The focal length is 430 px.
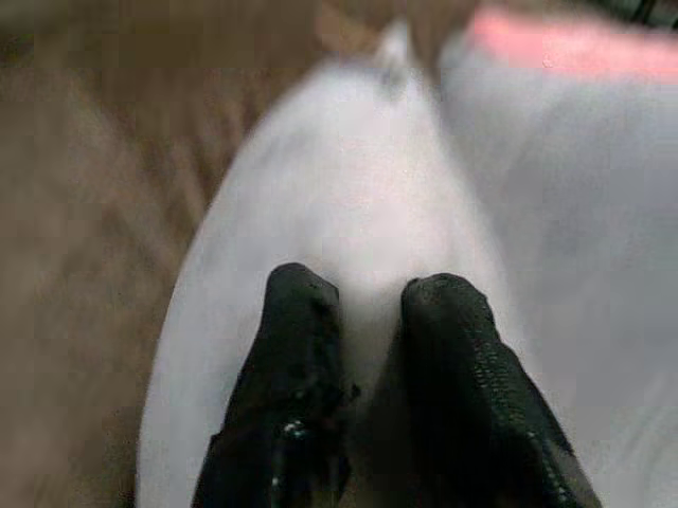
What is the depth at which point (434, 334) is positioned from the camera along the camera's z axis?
7.1 cm

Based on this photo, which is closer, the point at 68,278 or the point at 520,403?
the point at 520,403

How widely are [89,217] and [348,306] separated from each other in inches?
11.82

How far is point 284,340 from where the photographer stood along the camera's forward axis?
0.215ft

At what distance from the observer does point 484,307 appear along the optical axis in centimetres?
7.6

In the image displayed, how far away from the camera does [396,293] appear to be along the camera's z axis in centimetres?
9.5

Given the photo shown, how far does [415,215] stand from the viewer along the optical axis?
0.117 m

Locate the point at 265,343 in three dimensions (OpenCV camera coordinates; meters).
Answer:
(-0.011, 0.015, 0.066)

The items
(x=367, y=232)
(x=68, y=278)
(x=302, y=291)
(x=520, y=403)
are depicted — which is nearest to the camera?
(x=520, y=403)

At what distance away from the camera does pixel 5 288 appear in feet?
0.902

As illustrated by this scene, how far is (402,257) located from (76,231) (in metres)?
0.298

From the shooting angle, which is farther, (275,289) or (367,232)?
(367,232)

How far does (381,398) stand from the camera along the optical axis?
8.0cm

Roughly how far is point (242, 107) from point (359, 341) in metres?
0.322

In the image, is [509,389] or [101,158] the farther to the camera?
[101,158]

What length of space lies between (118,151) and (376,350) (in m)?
0.318

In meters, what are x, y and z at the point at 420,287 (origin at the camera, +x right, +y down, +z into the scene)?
(0.016, 0.008, 0.086)

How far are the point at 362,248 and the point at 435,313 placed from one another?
3.5 centimetres

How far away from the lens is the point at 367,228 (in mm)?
110

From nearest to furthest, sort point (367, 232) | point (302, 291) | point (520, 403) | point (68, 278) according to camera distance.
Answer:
point (520, 403) < point (302, 291) < point (367, 232) < point (68, 278)

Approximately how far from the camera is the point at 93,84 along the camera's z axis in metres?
0.318

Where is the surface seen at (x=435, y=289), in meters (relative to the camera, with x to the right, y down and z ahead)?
(0.018, 0.008, 0.080)
